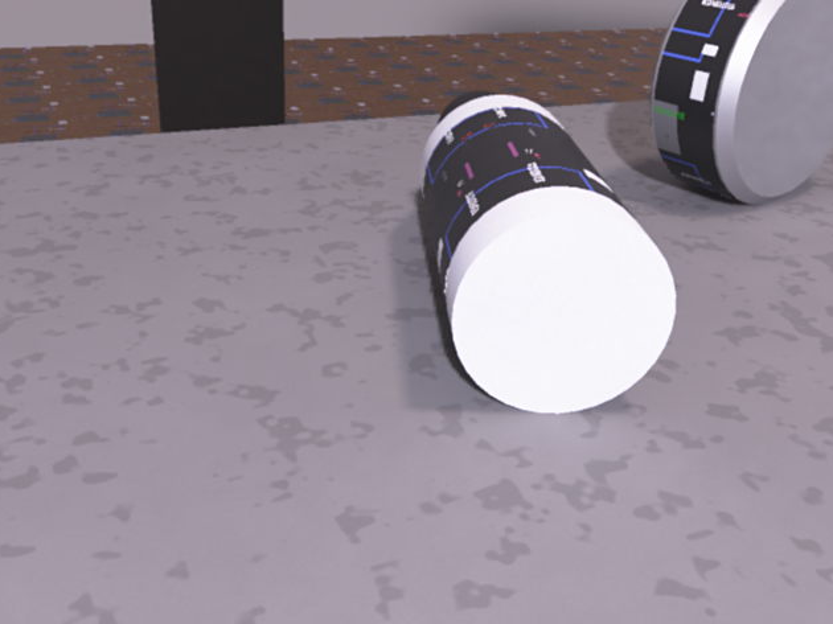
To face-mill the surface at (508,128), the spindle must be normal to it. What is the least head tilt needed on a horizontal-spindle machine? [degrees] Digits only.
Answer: 80
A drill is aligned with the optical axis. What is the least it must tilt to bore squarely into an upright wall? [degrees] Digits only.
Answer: 26
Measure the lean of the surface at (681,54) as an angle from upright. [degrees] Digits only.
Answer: 13
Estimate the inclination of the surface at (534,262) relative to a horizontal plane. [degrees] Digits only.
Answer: 90
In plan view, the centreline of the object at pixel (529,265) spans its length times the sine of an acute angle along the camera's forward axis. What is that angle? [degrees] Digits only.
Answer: 86
